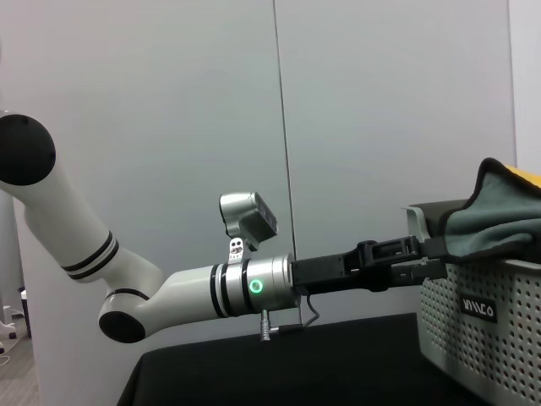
Which is closer: pixel <483, 61>, pixel <286, 358>? -> pixel <286, 358>
which is nearer, pixel <395, 386> or pixel <149, 145> -> pixel <395, 386>
Give the 3D distance separating pixel <226, 69> and pixel <395, 386>. -> 0.506 metres
In this picture, how far from the camera is pixel <96, 96>? -> 0.759 metres
I'd like the distance from the camera to pixel <226, 69>. -> 0.785 metres
How far is pixel <350, 46> from me, looking through this camera? -> 0.813 metres
